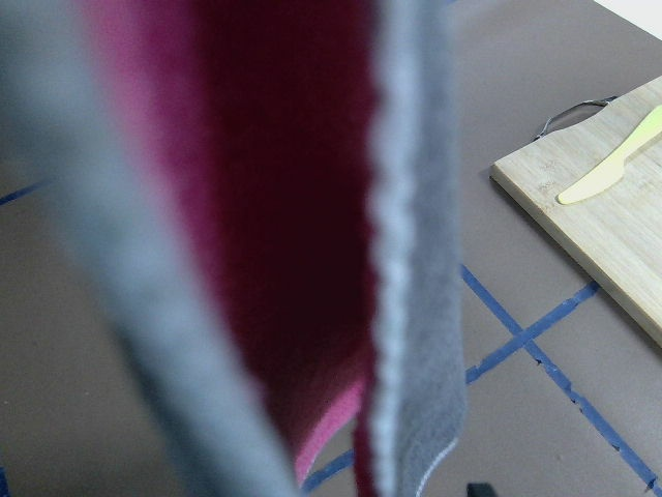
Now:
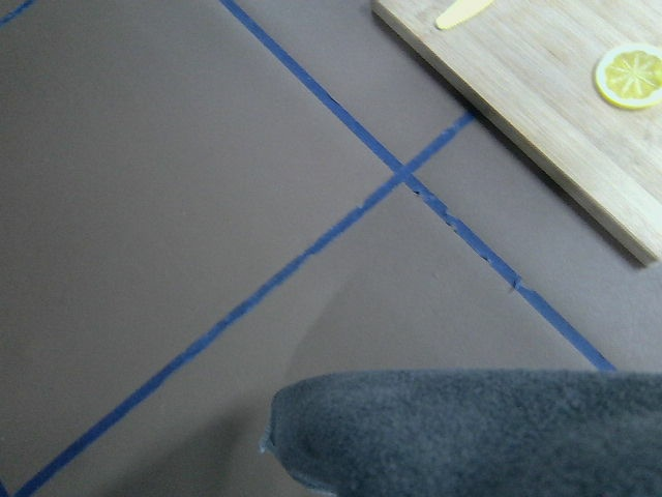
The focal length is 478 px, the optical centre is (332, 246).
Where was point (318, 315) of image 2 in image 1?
[427, 483]
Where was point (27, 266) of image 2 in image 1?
[122, 374]
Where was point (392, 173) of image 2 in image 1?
[511, 336]
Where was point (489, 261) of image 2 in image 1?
[620, 451]
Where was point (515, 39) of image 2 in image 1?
[637, 224]
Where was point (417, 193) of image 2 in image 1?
[538, 361]
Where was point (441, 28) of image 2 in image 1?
[562, 203]
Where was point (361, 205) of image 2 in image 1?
[478, 365]
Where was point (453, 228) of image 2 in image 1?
[578, 406]
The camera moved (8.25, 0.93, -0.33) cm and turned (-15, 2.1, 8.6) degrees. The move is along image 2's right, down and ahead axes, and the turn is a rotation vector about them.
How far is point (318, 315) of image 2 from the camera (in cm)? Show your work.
Match in image 1: (427, 483)
Lens distortion: small
Without the rotation = (427, 483) rotated by (15, -2.1, -8.6) degrees = (424, 328)
Shift in x = 424 - 318 = 106 px
Pixels from centre = 424 - 332 = 92 px
Depth = (focal length × move right - pixels from centre × move ahead) / shift = (478 × 8.25 - 92 × (-0.33)) / 106 = (3943.5 - (-30.36)) / 106 = 3973.86 / 106 = 37.5 cm
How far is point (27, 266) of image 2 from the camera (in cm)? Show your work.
Match in image 1: (122, 374)
Lens distortion: small
Without the rotation = (122, 374) rotated by (15, -2.1, -8.6) degrees = (122, 277)
Shift in x = 122 - 27 = 95 px
Pixels from centre = 122 - 332 = -210 px
Depth = (focal length × move right - pixels from centre × move ahead) / shift = (478 × 8.25 - (-210) × (-0.33)) / 95 = (3943.5 - 69.3) / 95 = 3874.2 / 95 = 40.8 cm
